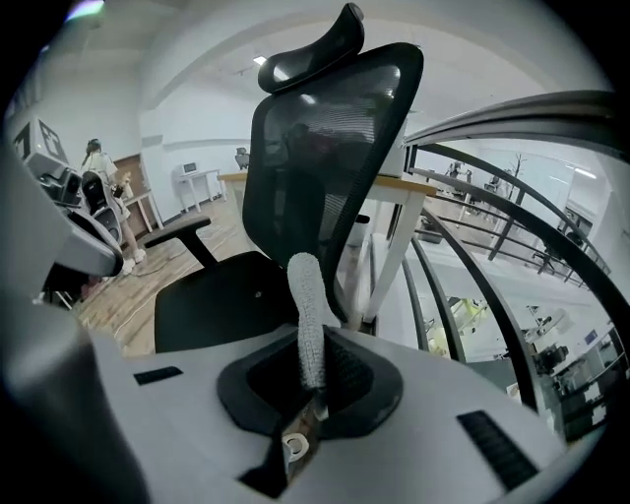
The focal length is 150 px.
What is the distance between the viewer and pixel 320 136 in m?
0.226

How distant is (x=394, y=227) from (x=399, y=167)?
36.39 inches

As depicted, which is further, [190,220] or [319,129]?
[190,220]

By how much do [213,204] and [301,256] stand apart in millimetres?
3681

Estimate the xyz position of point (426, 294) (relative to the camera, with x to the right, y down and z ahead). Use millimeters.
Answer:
(791, 290, 903)

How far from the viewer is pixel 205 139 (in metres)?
2.294

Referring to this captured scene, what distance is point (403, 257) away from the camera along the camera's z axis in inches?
20.38

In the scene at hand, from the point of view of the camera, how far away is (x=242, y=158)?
3264mm

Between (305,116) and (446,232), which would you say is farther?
(446,232)

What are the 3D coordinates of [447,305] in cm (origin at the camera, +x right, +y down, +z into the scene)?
(43.5, 17.0, 38.3)

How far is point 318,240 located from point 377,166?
15.9 centimetres

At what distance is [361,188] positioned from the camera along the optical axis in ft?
0.646

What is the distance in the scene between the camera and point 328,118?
0.676ft

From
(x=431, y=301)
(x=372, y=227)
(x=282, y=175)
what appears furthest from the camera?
(x=372, y=227)

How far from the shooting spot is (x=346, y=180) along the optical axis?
213 millimetres

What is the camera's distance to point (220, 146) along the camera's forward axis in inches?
107.41

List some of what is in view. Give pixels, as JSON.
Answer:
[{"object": "cloth", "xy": [307, 316]}]

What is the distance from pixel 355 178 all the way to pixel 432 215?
1.900 feet
